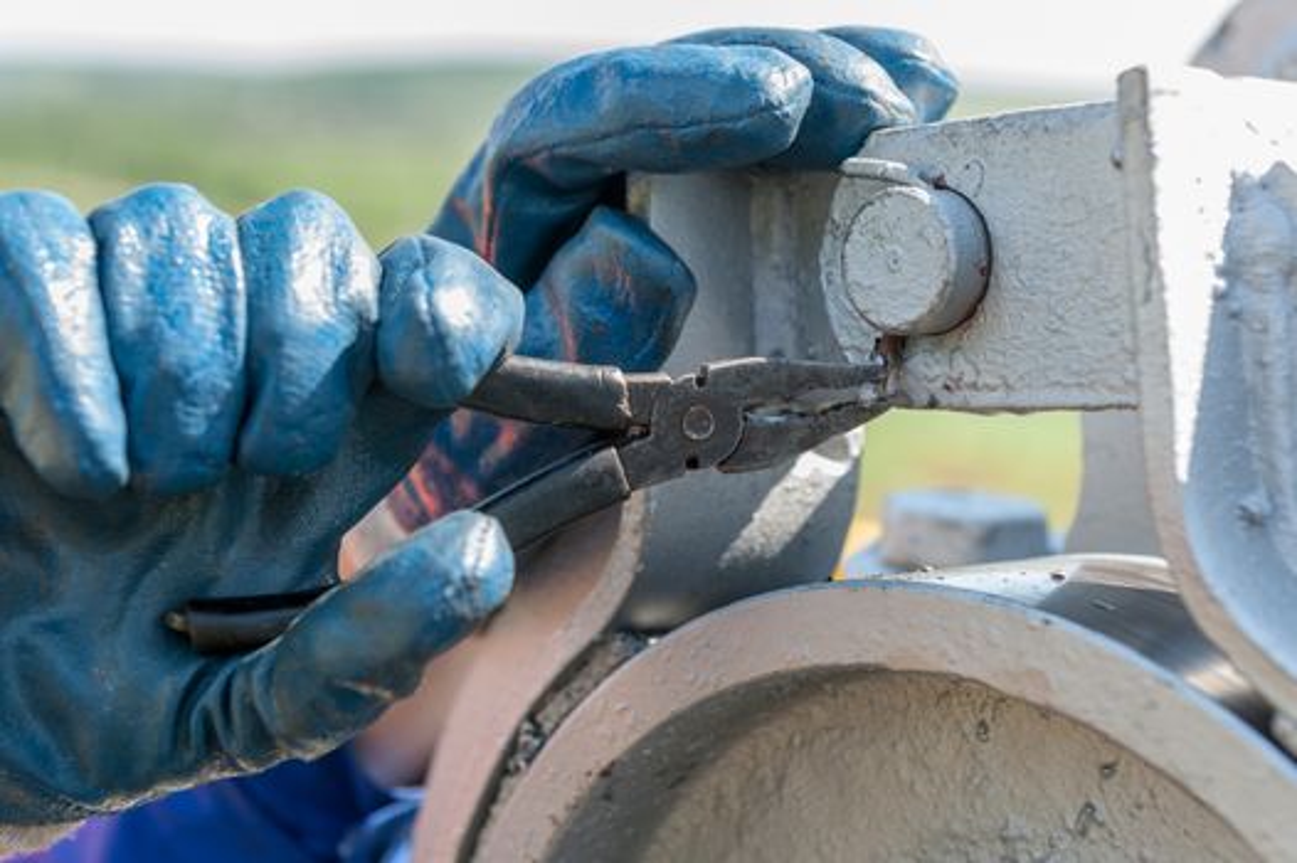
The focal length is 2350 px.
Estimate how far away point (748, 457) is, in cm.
53.4
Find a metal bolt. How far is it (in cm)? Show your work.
Location: (916, 260)
Edge pixels: (903, 334), (928, 188)
Size in pixels = sqrt((928 - 903)^2 + (334 - 188)^2) = 148 px
Actual size: about 3.2 cm
Distance from the camera = focal length * actual size / size in pixels = 2350 * 3.2 / 148 = 50.8 cm
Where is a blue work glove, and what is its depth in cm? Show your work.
Location: (615, 250)
Edge pixels: (363, 541), (871, 28)
Size in pixels = sqrt((871 - 363)^2 + (541 - 28)^2) = 722 px
Actual size: about 16.9 cm
Distance from the camera = focal length * actual size / size in pixels = 2350 * 16.9 / 722 = 55.0 cm
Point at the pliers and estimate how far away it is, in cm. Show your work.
Location: (615, 459)
Edge pixels: (166, 617), (881, 361)
Size in pixels = sqrt((881 - 166)^2 + (617 - 361)^2) = 759 px
Actual size: about 17.0 cm
Distance from the camera = focal length * actual size / size in pixels = 2350 * 17.0 / 759 = 52.6 cm
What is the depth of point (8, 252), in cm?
45.4
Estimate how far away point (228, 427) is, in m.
0.47
